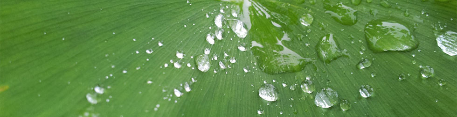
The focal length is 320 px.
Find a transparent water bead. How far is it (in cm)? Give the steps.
Position in the image: (389, 36)
Edges: (364, 30), (418, 42)
Size in pixels = √((418 - 364)² + (42 - 30)²) = 55 px
Real size ≈ 1.5 cm
Depth = focal length · real size / size in pixels = 320 · 1.5 / 55 = 8.7 cm
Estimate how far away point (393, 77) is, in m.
0.086
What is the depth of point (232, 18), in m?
0.092
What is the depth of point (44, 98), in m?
0.075
